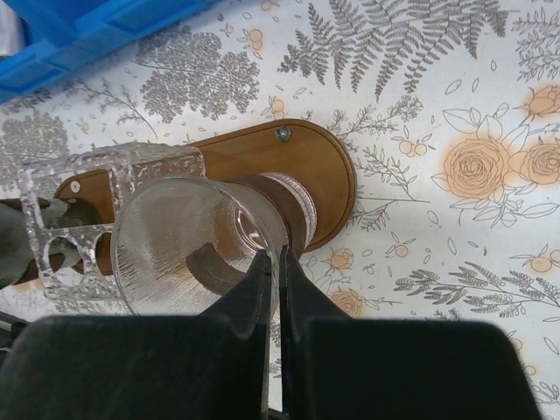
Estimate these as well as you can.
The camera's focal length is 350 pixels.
The camera is separated from pixel x=247, y=19 by 279 mm.
From the viewpoint of this photo, pixel x=119, y=87 is 331 mm away.
Of pixel x=359, y=106 and pixel x=122, y=87, the shallower in depth is pixel x=359, y=106.
Seen from the camera, pixel x=246, y=101 lies at a depth of 287 mm.
